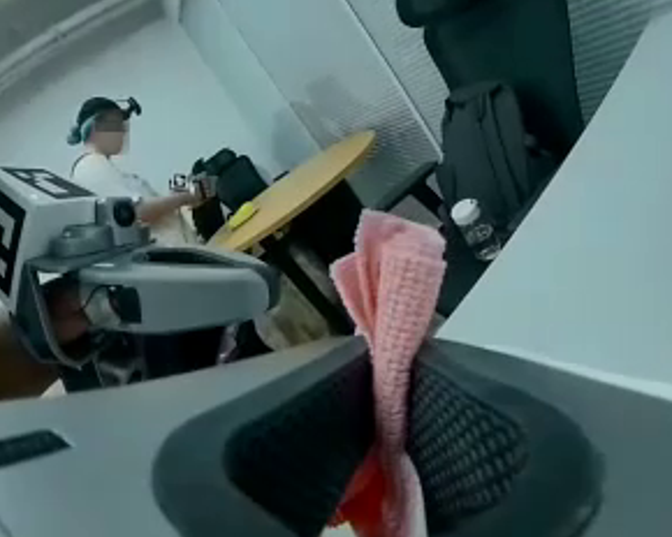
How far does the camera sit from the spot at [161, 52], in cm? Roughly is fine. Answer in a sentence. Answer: Relative to the camera, the spot at [161, 52] sits at a depth of 291cm.
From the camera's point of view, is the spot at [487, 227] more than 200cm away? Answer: No
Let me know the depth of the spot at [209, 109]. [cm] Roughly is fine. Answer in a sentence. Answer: The z-distance from the camera to the spot at [209, 109] is 321cm.
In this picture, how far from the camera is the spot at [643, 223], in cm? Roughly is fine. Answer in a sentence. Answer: The z-distance from the camera to the spot at [643, 223] is 22cm.
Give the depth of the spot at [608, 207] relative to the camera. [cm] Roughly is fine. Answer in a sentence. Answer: Along the camera's viewing axis, the spot at [608, 207] is 26cm out.
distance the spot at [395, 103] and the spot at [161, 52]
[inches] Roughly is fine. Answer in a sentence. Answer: The distance from the spot at [395, 103] to the spot at [161, 52] is 113in.
